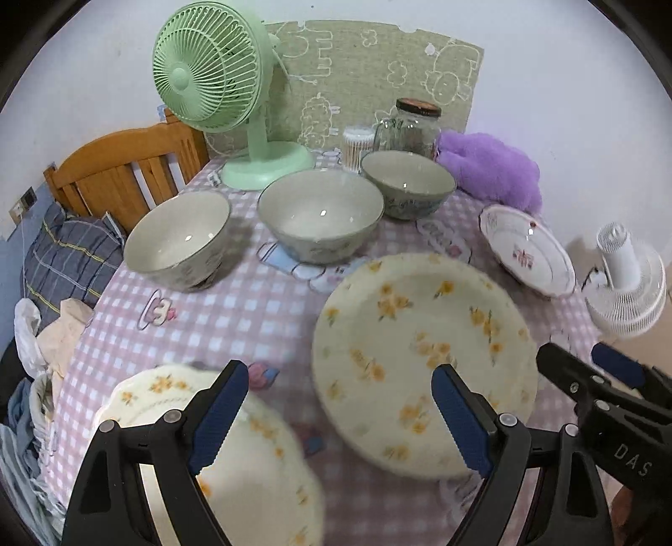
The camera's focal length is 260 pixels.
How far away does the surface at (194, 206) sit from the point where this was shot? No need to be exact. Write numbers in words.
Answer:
twenty-five centimetres
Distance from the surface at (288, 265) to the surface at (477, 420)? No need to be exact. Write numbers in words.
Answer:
twenty-five centimetres
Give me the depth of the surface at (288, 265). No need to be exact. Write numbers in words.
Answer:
twenty-eight centimetres
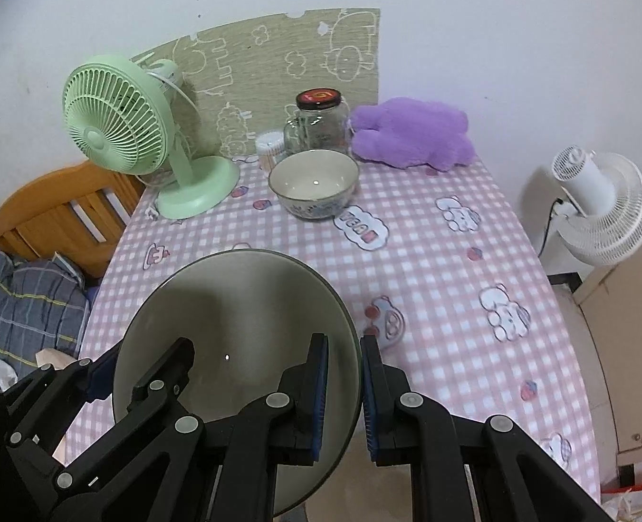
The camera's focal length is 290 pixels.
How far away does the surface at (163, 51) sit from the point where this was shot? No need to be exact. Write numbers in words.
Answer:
thirty-eight centimetres
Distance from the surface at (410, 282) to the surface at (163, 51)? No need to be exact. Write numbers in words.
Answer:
fifty-eight centimetres
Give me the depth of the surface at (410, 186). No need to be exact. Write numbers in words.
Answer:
forty-six centimetres
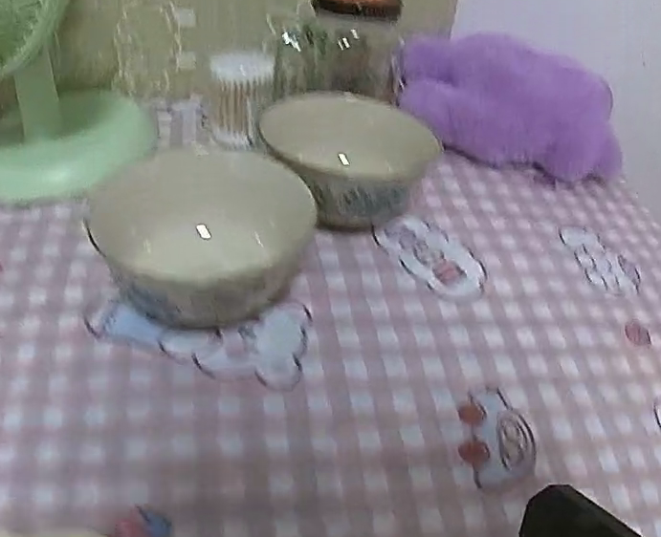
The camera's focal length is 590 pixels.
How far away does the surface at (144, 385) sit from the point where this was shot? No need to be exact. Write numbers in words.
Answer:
thirty-one centimetres
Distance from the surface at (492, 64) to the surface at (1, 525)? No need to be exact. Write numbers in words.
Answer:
fifty-two centimetres
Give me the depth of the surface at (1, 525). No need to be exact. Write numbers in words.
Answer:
twenty-three centimetres
